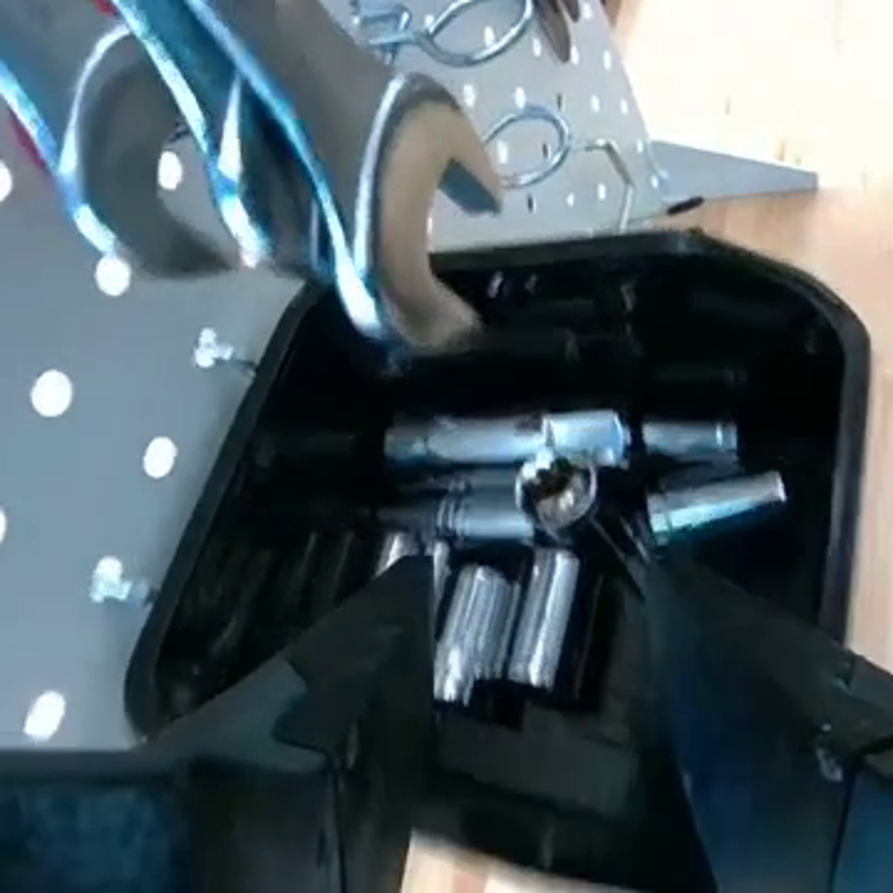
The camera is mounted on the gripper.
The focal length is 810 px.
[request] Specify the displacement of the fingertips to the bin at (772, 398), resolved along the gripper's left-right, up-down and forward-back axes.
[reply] 45 millimetres to the right, then 14 millimetres up, then 49 millimetres forward
